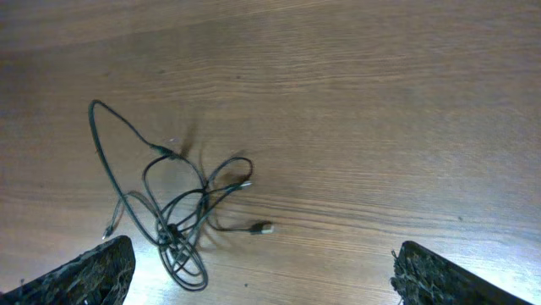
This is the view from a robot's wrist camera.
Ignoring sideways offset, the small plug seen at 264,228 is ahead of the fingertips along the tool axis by 0.22 metres.
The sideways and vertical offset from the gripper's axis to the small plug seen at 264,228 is 0.01 metres left and 0.17 metres down.
